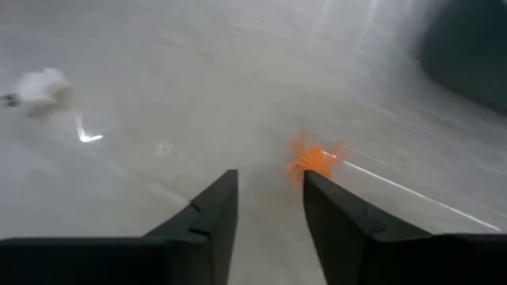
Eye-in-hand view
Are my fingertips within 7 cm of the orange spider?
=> yes
